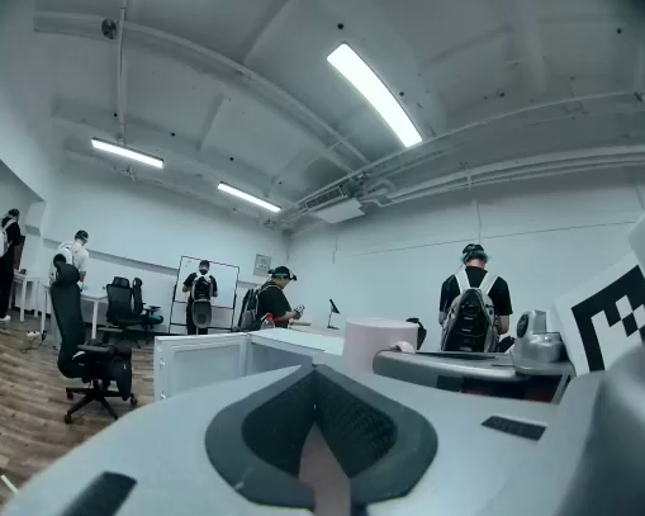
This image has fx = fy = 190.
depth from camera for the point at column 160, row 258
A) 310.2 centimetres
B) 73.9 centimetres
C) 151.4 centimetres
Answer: A
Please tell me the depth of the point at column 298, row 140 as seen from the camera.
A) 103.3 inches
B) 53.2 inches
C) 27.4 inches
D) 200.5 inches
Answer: A
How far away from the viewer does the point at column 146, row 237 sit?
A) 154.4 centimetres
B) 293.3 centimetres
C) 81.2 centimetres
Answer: B
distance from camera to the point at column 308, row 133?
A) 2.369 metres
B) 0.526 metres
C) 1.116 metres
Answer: A
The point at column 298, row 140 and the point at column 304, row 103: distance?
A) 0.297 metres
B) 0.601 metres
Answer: B
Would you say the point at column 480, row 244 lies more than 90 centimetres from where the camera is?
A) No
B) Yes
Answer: B
